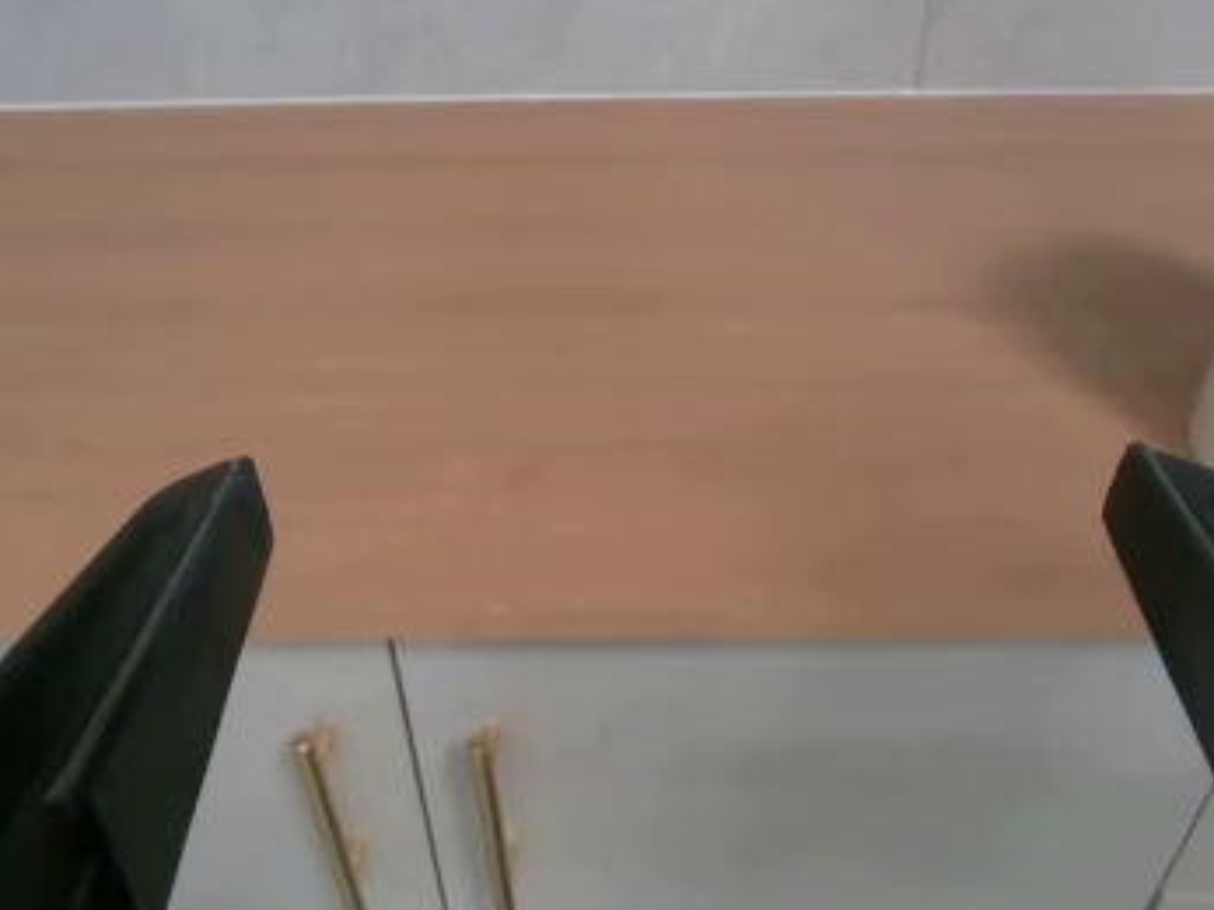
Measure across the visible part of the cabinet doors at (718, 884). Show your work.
Real size ≈ 39.2 cm
Edges: (448, 887), (1154, 880)
Size in pixels = √((1154 - 448)² + (887 - 880)²) = 706 px
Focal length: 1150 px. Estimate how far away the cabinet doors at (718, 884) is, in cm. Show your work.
Depth = focal length × real size / size in pixels = 1150 × 39.2 / 706 = 63.9 cm
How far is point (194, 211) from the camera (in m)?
0.784
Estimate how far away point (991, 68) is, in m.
0.915
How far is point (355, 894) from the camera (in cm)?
60.6
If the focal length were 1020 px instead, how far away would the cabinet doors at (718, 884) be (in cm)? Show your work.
Depth = focal length × real size / size in pixels = 1020 × 39.2 / 706 = 56.6 cm
